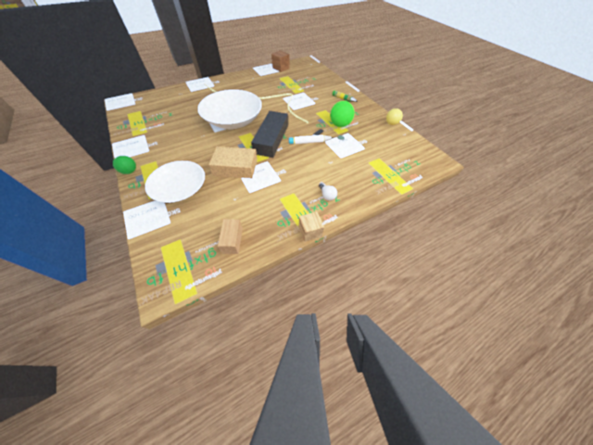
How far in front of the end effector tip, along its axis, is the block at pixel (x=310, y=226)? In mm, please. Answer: 303 millimetres
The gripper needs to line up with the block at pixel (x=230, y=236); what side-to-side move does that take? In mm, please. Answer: left 134 millimetres
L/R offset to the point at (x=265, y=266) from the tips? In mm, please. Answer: left 72 millimetres
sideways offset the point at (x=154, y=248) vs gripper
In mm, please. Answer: left 282 millimetres
